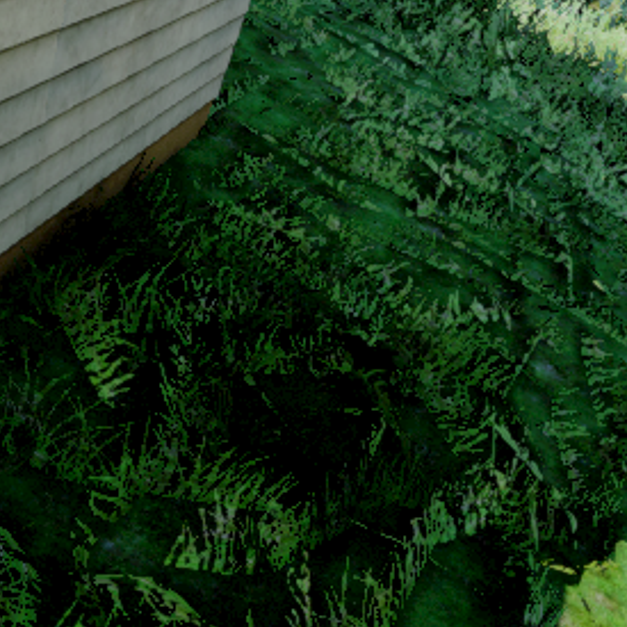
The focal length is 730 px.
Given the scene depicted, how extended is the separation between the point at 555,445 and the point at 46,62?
4.22 m

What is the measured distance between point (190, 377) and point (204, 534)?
3.04 feet

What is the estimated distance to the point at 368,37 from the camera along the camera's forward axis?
434 inches

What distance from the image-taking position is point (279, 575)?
3643mm

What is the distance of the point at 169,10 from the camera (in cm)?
461

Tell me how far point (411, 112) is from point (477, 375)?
4777 millimetres

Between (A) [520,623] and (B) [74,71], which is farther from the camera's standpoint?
(A) [520,623]

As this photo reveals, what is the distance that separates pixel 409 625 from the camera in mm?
3759

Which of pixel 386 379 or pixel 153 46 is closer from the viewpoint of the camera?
pixel 153 46

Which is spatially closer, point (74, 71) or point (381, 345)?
point (74, 71)

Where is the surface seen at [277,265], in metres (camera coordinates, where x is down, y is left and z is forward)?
(-0.35, 0.31, 5.69)

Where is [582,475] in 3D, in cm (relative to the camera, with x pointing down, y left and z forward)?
(114, -183, 522)

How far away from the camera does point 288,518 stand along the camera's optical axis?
3.94m

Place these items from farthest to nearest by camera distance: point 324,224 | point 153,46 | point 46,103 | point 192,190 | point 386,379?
point 324,224
point 192,190
point 386,379
point 153,46
point 46,103

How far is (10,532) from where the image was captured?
319 centimetres

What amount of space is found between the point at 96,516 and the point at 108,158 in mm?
2493

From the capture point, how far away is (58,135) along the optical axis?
396 centimetres

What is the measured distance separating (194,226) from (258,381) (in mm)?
1307

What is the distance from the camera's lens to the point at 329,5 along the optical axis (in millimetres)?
11410

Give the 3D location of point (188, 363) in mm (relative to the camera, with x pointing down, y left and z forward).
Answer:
(322, 802, 4478)

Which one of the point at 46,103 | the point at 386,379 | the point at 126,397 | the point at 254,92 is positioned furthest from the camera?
the point at 254,92

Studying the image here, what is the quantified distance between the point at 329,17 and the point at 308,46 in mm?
1567

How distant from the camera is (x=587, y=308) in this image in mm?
7030
